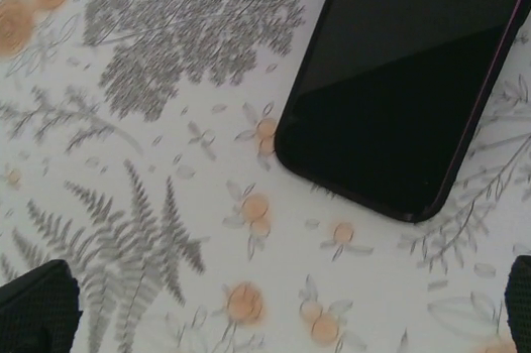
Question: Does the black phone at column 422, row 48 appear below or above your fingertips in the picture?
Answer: Above

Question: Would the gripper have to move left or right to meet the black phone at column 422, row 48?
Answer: Right

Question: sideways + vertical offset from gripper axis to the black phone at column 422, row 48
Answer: Right by 5.0cm, up by 2.8cm

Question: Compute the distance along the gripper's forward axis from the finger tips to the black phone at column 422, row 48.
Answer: About 10.0cm

